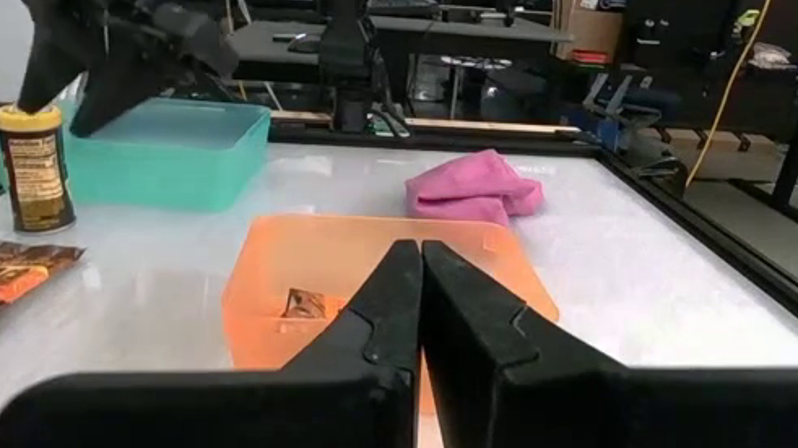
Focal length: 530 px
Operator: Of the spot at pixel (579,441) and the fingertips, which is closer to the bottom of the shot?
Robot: The spot at pixel (579,441) is nearer the bottom of the shot than the fingertips.
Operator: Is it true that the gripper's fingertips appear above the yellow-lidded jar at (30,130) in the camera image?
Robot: No.
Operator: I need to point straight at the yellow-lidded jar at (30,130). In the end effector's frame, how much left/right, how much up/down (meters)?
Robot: You'd move 0.280 m to the left and 0.059 m down.
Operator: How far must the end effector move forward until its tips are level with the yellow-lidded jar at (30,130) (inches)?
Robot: Roughly 11.9 in ahead of the tips.
